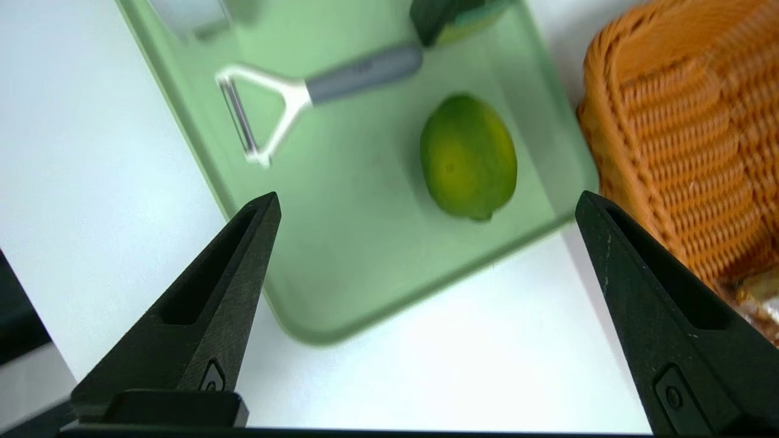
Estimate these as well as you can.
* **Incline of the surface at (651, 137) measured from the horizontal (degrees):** 1
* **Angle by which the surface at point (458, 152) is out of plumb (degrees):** 73
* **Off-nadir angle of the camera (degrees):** 10
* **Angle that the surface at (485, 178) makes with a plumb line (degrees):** 77
